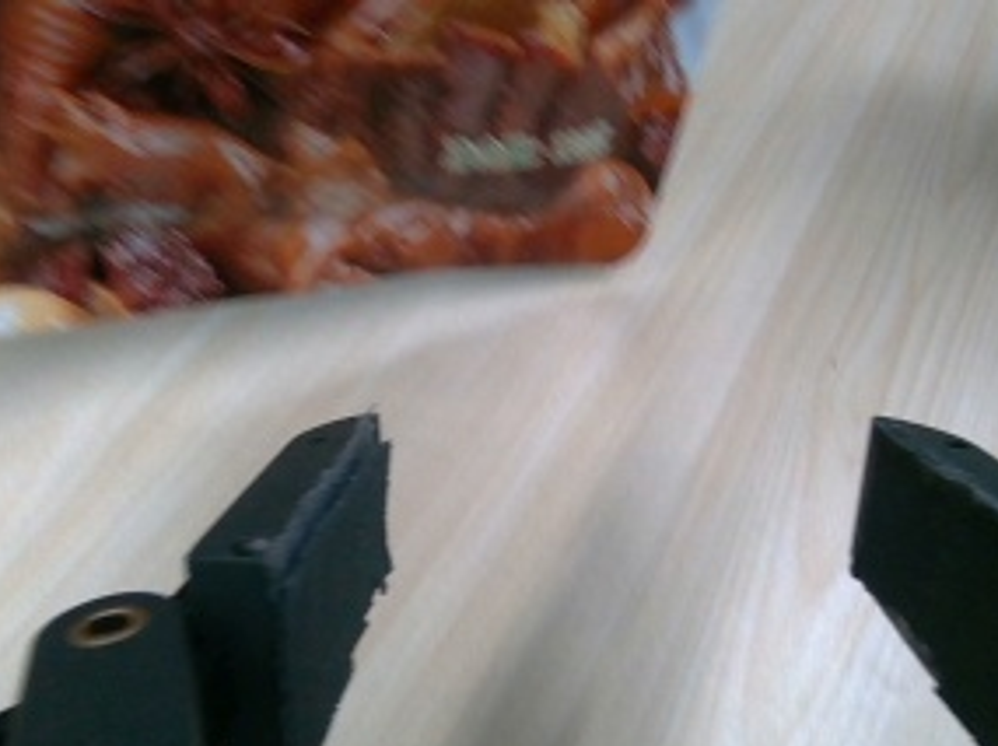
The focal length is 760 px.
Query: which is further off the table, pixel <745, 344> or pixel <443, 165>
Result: pixel <443, 165>
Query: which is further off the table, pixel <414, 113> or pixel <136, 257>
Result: pixel <414, 113>
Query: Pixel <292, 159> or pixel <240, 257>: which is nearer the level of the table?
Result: pixel <240, 257>
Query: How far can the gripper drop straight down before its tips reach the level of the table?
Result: 6.2cm
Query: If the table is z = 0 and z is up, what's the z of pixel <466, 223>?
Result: 1.9cm
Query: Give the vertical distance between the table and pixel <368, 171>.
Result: 3.6cm
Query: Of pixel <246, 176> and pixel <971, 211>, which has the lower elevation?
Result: pixel <971, 211>
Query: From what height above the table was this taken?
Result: 16.1cm
